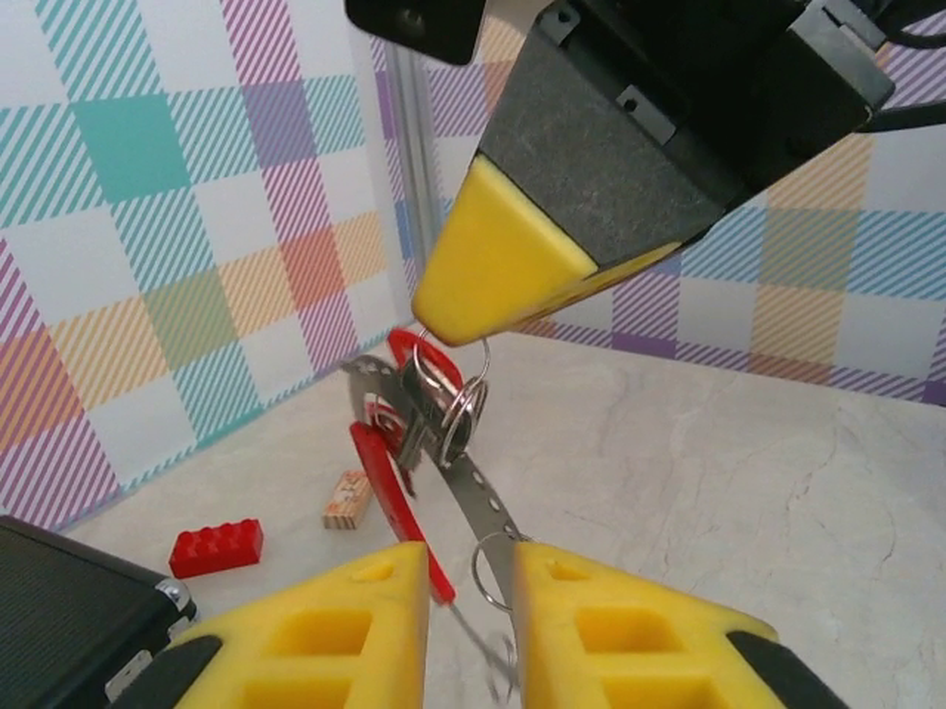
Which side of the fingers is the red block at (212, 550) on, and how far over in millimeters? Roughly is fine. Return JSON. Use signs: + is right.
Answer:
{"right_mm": -194}
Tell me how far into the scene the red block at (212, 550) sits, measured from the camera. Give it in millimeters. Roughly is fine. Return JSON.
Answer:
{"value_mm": 444}
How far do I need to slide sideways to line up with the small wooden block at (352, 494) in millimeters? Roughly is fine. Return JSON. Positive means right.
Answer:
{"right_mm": -95}
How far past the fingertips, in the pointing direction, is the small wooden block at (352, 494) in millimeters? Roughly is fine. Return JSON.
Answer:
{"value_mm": 325}
